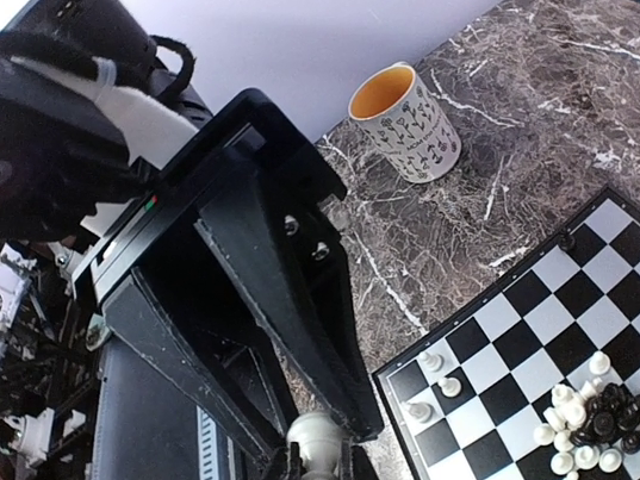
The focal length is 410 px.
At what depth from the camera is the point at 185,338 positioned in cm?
10.9

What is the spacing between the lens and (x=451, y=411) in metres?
0.295

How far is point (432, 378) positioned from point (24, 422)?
106.7cm

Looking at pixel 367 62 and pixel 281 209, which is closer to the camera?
pixel 281 209

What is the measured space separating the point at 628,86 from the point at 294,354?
0.469 meters

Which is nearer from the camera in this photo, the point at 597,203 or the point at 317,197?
the point at 317,197

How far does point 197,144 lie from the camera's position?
4.92 inches

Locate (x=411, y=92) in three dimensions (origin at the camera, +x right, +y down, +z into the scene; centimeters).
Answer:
(9.2, -15.0, 38.9)

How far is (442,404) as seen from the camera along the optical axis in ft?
0.995

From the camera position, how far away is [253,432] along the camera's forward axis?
10.0cm

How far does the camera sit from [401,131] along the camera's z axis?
1.354 ft

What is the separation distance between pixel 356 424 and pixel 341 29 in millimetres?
685

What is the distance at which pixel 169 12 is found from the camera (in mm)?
564

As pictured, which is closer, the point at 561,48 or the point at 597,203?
the point at 597,203

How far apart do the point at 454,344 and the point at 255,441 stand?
26.7 cm

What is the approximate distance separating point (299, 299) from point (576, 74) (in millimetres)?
486

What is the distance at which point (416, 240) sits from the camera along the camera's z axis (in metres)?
0.442

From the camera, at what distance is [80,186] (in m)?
0.086

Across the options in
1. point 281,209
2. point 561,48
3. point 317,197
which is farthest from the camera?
point 561,48

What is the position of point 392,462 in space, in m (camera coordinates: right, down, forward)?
(0.064, 0.194, 0.317)

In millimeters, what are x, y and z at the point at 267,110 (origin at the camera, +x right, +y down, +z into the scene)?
(-16, -41, 124)

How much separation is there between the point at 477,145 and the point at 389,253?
168 millimetres

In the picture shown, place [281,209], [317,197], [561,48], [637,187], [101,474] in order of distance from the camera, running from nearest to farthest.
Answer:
1. [281,209]
2. [317,197]
3. [637,187]
4. [561,48]
5. [101,474]
